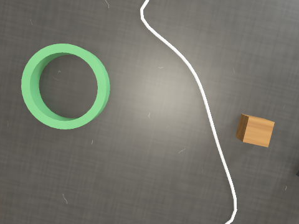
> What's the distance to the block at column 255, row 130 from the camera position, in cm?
30.2 cm
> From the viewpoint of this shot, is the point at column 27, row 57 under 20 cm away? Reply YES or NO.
NO
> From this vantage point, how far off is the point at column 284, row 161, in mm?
334 mm
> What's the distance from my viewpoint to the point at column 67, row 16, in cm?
32.2 cm
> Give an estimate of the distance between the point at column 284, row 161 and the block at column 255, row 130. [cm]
7.0 cm
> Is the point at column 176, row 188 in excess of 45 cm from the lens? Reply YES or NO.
NO
